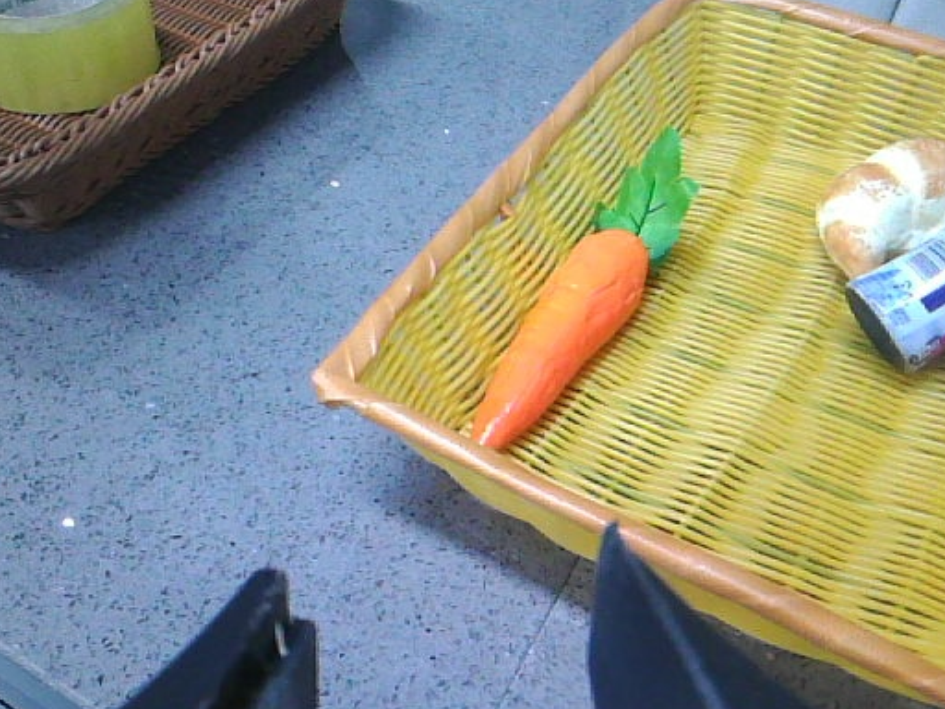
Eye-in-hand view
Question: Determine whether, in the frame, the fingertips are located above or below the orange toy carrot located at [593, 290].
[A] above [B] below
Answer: [B]

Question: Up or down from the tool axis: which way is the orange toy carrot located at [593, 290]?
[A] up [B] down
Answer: [B]

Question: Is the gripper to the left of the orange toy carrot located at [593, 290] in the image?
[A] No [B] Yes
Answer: [B]

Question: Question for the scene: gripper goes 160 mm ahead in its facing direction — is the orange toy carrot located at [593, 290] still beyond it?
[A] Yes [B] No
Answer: [A]

